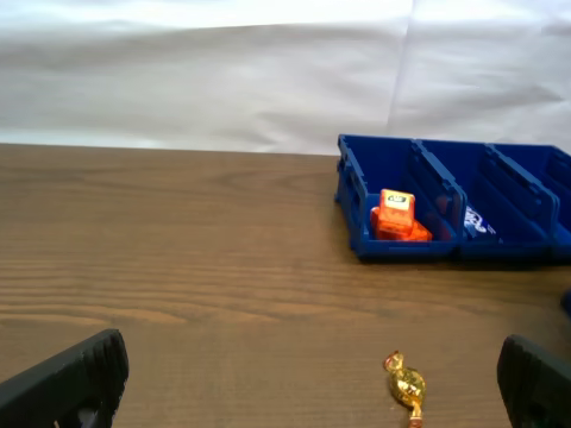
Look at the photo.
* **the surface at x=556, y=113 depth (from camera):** 60 cm
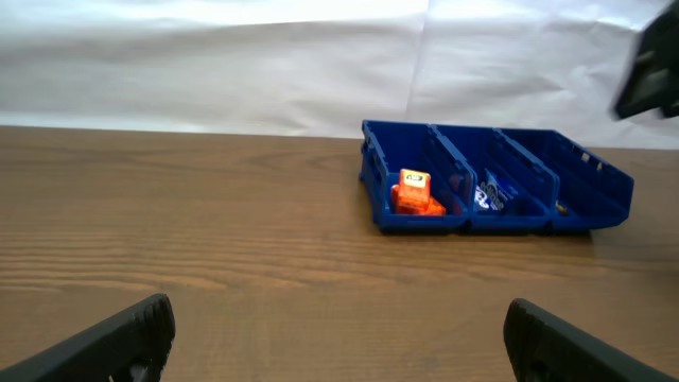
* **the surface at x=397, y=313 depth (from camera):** 30 cm
